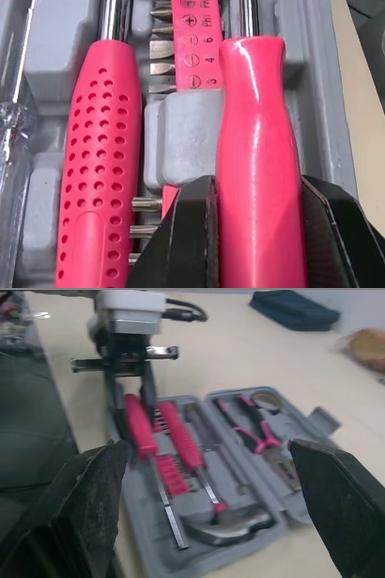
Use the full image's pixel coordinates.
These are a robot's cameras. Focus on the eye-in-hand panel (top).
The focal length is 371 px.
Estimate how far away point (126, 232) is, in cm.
9.8
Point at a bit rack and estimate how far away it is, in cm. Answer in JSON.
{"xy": [187, 27], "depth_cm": 12.0}
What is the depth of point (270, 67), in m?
0.100
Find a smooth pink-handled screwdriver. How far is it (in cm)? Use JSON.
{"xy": [259, 218], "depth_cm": 8.2}
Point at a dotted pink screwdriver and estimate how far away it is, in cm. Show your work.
Position in the image: (93, 190)
Endpoints: (63, 174), (136, 184)
Apparent span = √((136 − 63)² + (184 − 174)²) = 74 px
Real span ≈ 2.0 cm
Depth = focal length × real span ÷ apparent span = 371 × 2.0 ÷ 74 = 10.0 cm
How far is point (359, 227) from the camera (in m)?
0.068
